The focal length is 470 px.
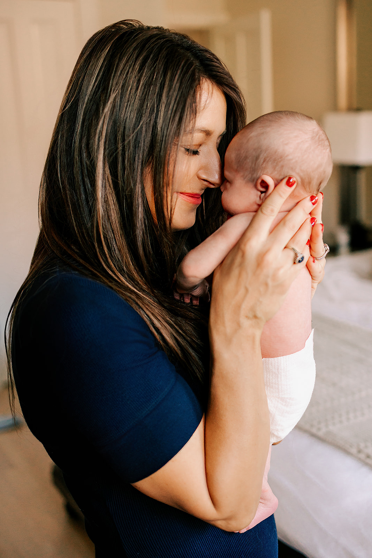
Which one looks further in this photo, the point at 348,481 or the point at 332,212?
the point at 332,212

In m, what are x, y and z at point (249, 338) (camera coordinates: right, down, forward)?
(0.10, 0.09, 0.74)

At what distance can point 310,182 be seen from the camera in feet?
3.16

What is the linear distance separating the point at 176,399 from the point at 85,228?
325 millimetres

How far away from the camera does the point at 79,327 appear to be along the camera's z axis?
60 cm

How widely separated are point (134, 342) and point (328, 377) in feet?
4.04

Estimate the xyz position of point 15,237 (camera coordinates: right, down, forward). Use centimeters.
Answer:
(-115, -28, 314)

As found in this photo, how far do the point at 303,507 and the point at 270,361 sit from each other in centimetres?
58

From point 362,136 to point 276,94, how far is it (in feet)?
3.85

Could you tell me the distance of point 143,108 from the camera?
0.77 meters

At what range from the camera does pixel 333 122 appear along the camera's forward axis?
11.5 ft

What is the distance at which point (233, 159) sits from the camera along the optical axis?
100 cm

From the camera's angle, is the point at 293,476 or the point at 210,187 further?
the point at 293,476

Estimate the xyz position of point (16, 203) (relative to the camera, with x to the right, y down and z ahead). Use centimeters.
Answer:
(-114, -51, 312)

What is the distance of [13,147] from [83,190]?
255 cm

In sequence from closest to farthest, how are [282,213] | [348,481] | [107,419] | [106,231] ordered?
[107,419] → [106,231] → [282,213] → [348,481]

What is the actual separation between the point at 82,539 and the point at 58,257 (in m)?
1.70

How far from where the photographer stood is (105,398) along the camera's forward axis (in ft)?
1.99

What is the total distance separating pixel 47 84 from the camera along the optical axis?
3.07 meters

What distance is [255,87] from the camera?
3.86 m

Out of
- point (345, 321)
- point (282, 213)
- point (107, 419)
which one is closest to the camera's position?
point (107, 419)

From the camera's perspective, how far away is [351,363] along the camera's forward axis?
1780 millimetres

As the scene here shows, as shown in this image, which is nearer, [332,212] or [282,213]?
[282,213]
